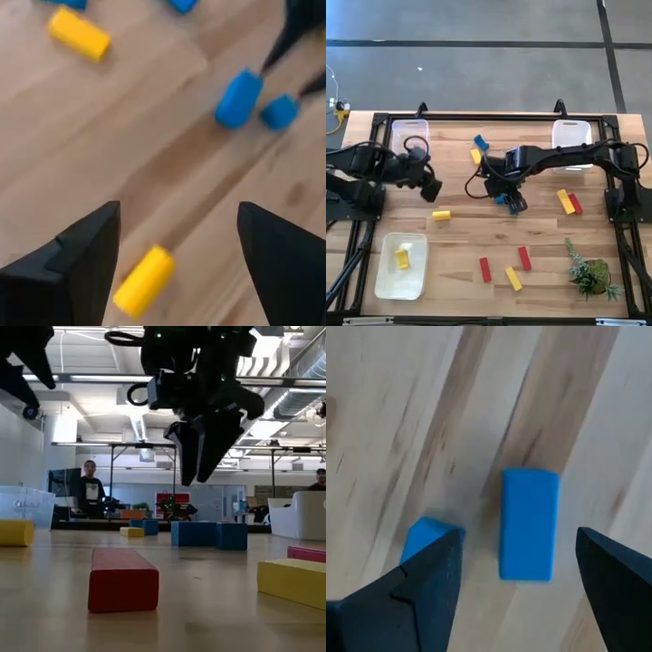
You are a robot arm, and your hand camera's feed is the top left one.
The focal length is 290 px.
Test item: indicate whether the yellow cylinder at (145, 279) is located left or right of the gripper.
(A) left
(B) right
A

How much farther forward along the approach axis is the yellow cylinder at (145, 279) than the fingertips?
(A) 202 mm
(B) 69 mm
(C) 347 mm
(D) 118 mm
D

In the robot's wrist image, does the tool tip move up or down to aim at the yellow cylinder at (145, 279)?
(A) down
(B) up
A

